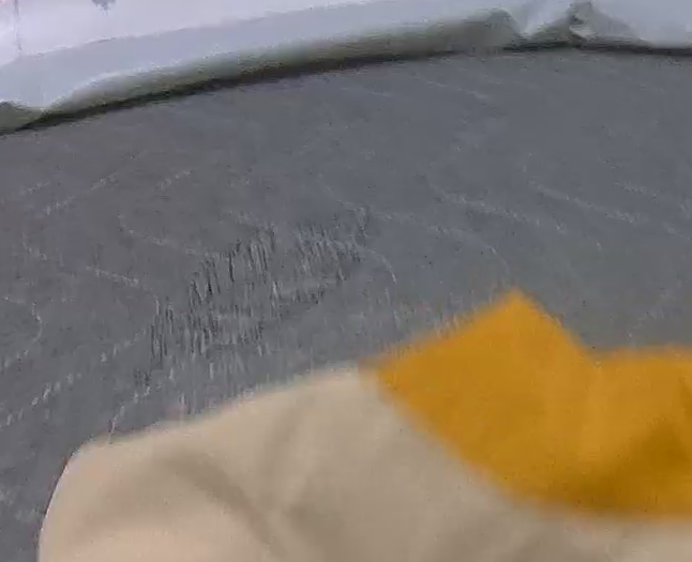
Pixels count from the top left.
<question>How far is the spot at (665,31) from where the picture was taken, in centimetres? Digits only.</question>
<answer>62.5</answer>
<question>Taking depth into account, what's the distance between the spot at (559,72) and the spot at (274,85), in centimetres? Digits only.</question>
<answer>20.8</answer>
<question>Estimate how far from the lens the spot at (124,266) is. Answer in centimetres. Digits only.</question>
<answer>38.6</answer>
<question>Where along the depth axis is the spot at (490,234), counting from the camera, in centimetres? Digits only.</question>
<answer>40.6</answer>
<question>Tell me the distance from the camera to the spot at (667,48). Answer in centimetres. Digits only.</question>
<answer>62.5</answer>
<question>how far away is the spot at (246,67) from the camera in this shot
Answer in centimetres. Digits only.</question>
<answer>55.3</answer>
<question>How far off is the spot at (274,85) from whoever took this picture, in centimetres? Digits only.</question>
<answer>54.3</answer>
